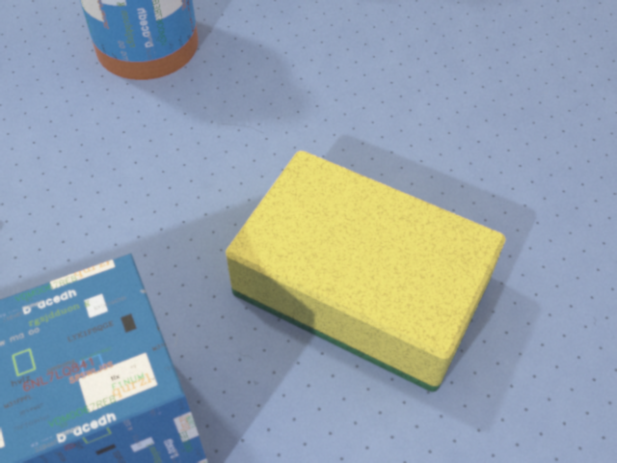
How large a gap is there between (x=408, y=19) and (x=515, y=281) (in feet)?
0.66

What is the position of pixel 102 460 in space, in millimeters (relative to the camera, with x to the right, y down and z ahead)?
(-72, 80, 267)

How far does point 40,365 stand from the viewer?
10.22 inches

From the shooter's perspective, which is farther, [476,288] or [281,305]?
[281,305]

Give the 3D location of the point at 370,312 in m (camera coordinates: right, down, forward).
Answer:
(0.027, 0.035, 0.332)

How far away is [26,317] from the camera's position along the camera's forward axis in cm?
27.0

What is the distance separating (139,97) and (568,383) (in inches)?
11.30

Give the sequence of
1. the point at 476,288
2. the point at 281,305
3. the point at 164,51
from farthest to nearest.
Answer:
the point at 164,51 → the point at 281,305 → the point at 476,288

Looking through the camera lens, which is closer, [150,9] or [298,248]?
[298,248]

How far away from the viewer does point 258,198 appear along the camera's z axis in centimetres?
41.5

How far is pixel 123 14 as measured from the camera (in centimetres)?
42.4

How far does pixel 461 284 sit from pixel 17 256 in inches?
8.84

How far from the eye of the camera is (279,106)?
17.84 inches

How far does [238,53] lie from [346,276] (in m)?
0.20

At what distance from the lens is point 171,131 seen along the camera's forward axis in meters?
0.44

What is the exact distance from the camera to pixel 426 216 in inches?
14.19

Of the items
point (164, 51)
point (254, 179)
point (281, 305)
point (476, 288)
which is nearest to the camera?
point (476, 288)

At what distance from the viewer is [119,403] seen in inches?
9.91

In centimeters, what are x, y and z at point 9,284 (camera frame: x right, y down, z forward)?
(-15.1, 2.6, 38.4)

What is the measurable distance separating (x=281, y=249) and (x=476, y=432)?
12.0 cm

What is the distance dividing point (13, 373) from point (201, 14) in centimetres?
30.8

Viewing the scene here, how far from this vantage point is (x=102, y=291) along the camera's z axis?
27.6 cm
